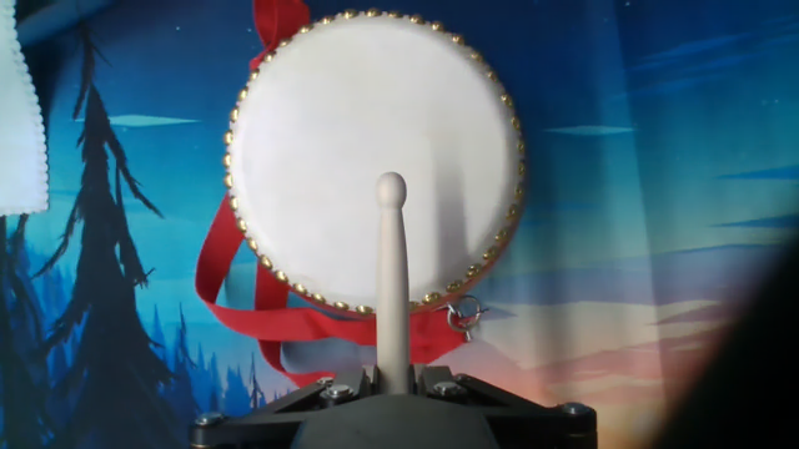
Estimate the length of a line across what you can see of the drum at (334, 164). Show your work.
True size: about 16.2 cm
Edge pixels: (228, 170), (523, 154)
Apparent size = sqrt((523 - 228)^2 + (170 - 154)^2) = 295 px
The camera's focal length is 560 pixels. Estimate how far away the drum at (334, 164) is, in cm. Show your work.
Depth = focal length * true size / apparent size = 560 * 16.2 / 295 = 30.8 cm
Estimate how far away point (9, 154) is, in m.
0.421
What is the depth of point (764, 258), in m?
0.408
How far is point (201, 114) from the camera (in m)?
0.427
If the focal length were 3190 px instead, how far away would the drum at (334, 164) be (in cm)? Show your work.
Depth = focal length * true size / apparent size = 3190 * 16.2 / 295 = 175.2 cm
